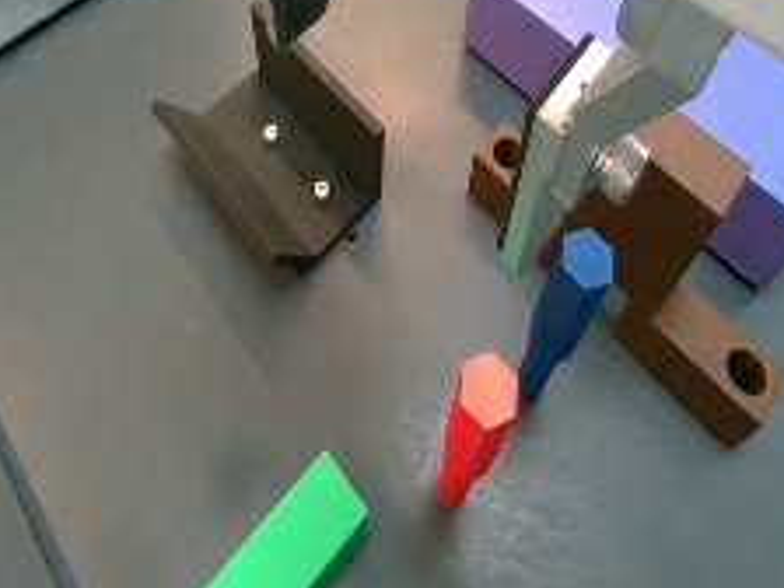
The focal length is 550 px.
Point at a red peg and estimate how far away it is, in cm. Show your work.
Pixel: (484, 400)
Endpoints: (449, 424), (503, 439)
Span in the image = √((503 − 449)² + (439 − 424)²) = 56 px
Real span ≈ 2.0 cm
Distance from the camera = focal length × real span / span in the image = 550 × 2.0 / 56 = 19.6 cm
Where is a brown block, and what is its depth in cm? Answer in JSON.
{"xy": [701, 355], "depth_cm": 27.6}
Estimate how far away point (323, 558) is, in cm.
23.6
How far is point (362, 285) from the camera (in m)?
0.328
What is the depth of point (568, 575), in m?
0.260
